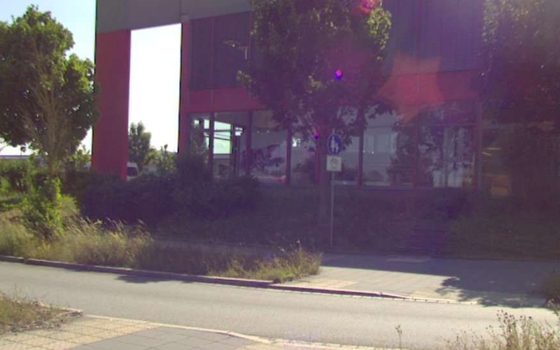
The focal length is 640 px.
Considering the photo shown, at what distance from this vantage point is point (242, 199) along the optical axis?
23.2m

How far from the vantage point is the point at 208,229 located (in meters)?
21.3

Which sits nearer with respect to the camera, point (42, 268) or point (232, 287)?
point (232, 287)

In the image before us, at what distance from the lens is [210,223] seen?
21930 mm

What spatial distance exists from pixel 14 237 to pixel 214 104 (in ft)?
53.7

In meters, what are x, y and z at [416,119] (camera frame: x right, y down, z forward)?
(6.79, -2.63, 31.86)

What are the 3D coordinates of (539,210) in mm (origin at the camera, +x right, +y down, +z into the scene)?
(8418, 1112, 20753)

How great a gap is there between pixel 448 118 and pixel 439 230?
11824mm

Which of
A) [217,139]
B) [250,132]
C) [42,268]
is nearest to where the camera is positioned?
[42,268]

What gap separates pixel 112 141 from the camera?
34712mm

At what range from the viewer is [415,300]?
10297 mm

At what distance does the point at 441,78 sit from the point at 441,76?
8cm

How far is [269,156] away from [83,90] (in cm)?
891

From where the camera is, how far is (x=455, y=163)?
24809mm

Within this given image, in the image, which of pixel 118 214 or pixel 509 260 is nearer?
pixel 509 260

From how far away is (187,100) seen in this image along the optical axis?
32122mm

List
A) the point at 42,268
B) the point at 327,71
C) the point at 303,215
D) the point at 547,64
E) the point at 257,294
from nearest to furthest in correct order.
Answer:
the point at 257,294 → the point at 42,268 → the point at 547,64 → the point at 327,71 → the point at 303,215

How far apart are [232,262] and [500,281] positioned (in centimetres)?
527

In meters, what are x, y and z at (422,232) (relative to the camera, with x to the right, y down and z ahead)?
(3.98, 1.56, 17.87)

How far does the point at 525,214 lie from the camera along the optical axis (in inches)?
824

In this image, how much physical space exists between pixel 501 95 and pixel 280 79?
251 inches

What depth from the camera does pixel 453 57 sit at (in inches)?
980

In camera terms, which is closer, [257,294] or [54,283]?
[257,294]
